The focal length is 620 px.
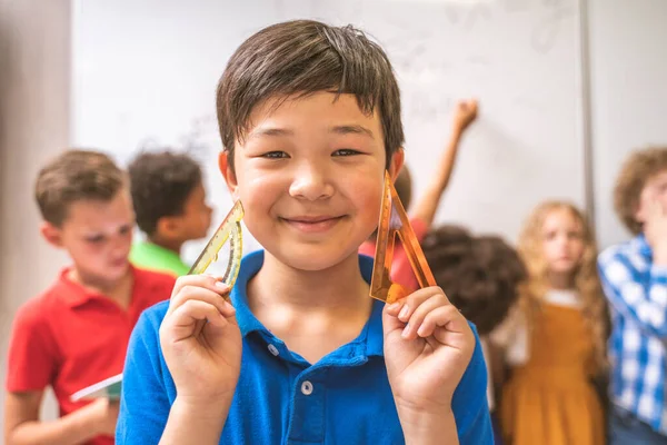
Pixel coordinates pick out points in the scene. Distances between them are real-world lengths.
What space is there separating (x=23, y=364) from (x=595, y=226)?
1665mm

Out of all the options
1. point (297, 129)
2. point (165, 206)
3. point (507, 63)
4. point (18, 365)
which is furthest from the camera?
point (507, 63)

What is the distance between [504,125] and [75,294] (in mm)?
1399

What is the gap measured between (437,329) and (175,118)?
1.57 metres

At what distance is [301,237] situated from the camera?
0.67 meters

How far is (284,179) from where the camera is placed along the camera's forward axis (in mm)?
658

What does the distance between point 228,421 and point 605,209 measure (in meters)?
1.66

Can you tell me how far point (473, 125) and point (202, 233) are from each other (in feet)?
3.12

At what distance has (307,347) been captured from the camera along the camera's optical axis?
0.73 metres

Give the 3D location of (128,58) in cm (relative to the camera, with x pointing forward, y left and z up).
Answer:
(201, 67, 53)

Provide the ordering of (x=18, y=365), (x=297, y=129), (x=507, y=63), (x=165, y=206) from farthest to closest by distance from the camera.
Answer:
(x=507, y=63) > (x=165, y=206) > (x=18, y=365) > (x=297, y=129)

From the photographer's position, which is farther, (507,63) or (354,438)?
(507,63)

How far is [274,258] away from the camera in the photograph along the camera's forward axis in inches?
30.4

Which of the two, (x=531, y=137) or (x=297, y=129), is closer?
(x=297, y=129)

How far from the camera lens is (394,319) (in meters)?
0.68

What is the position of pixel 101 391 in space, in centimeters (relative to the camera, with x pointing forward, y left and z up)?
(90, 34, -25)

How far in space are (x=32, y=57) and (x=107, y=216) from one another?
37.7 inches

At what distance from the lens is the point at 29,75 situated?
6.33 ft

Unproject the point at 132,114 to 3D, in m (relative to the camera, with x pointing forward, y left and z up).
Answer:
(2.02, 0.65, 0.35)

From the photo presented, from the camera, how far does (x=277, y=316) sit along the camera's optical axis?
751 mm

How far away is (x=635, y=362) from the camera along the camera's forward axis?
1.76 m

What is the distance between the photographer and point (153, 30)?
6.59 ft
